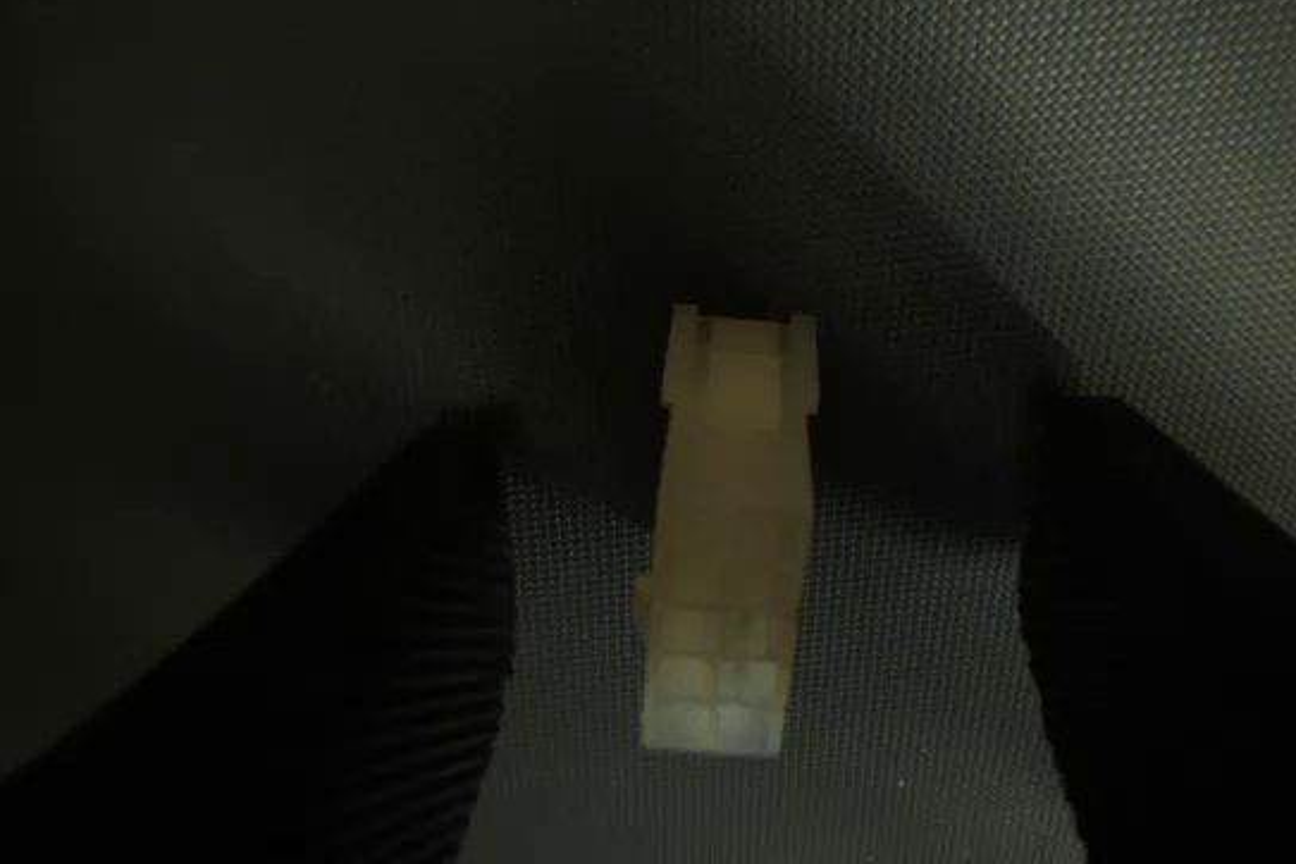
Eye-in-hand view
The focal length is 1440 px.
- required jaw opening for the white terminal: 0.011 m
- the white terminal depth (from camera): 0.107 m
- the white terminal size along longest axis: 0.035 m
